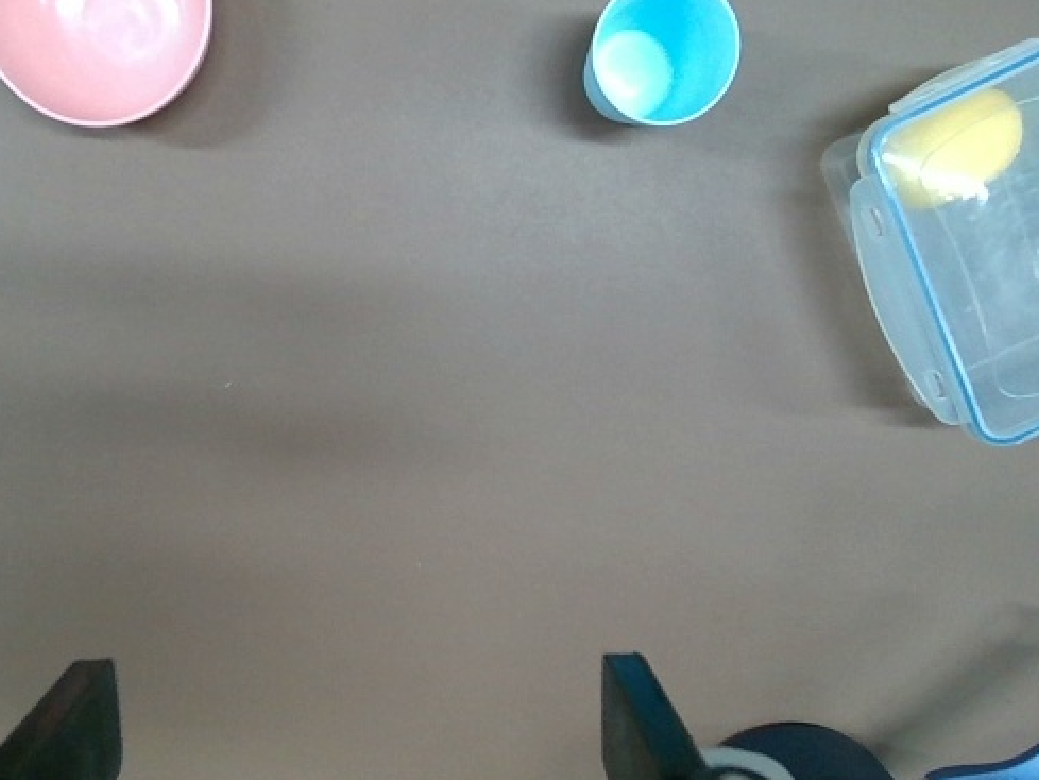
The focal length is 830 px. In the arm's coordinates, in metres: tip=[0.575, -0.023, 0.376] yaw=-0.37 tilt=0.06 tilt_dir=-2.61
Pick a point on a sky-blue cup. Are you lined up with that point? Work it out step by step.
Sky-blue cup: pixel (663, 49)
Going straight down, the gripper lands at: (418, 361)
Offset right in the picture ≈ 0.152 m
Offset up in the picture ≈ 0.191 m
Picture right, in the arm's axes = (cos(yaw), sin(yaw)) = (cos(-0.37), sin(-0.37)) = (0.932, -0.362)
Picture up, in the arm's axes = (-sin(yaw), cos(yaw)) = (0.362, 0.932)
Move = offset right × picture right + offset up × picture up = 0.152 × (0.932, -0.362) + 0.191 × (0.362, 0.932) = (0.211, 0.123) m
Goal = tip + move = (0.575, -0.023) + (0.211, 0.123) = (0.786, 0.100) m
Distance to move = √(0.211² + 0.123²) = 0.244 m
Lined up (within 0.02 m)? 0.244 ≥ 0.02, so no
